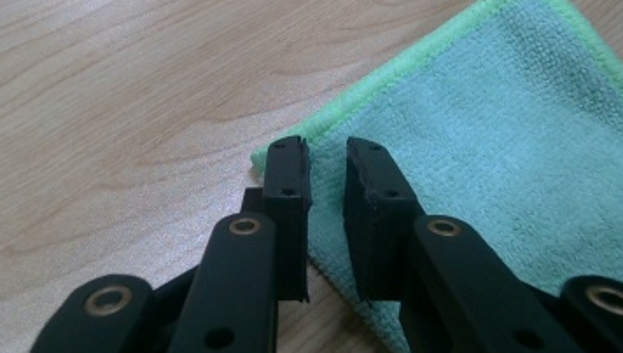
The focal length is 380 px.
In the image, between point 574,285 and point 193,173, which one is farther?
point 193,173

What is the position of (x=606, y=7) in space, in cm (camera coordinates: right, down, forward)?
(12.7, -7.3, 16.7)

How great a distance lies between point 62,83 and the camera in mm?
117

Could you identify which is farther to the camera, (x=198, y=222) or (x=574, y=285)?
(x=198, y=222)

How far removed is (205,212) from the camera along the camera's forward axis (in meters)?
0.11

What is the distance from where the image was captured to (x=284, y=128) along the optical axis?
123 mm

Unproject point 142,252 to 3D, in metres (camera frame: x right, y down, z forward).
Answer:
(-0.046, 0.021, 0.102)

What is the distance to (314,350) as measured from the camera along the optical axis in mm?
100

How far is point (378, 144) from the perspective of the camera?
3.82 inches

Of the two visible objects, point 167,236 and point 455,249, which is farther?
point 167,236

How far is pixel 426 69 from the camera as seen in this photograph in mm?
118

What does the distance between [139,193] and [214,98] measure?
0.126ft

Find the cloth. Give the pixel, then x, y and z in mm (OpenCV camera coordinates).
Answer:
(496, 142), at (54, -10, 113)

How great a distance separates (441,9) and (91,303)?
155mm

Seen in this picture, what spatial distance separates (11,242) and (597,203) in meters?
0.16

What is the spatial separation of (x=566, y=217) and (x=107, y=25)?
0.15m

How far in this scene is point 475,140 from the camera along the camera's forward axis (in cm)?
11.2

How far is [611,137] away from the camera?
0.12 m
